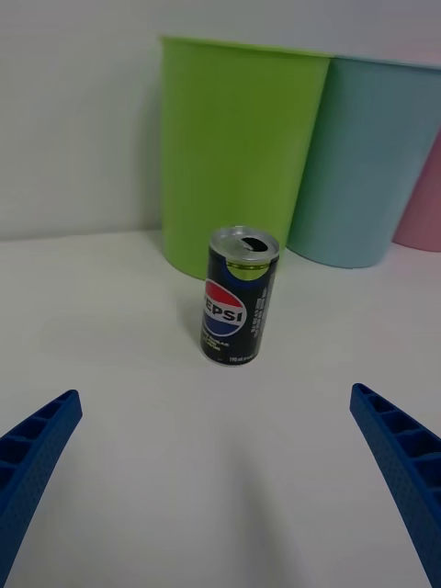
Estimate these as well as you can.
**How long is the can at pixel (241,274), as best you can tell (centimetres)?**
11.2

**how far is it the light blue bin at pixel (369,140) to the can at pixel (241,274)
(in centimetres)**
23.2

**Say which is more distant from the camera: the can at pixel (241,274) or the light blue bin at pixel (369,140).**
light blue bin

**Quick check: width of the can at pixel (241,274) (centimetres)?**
4.8

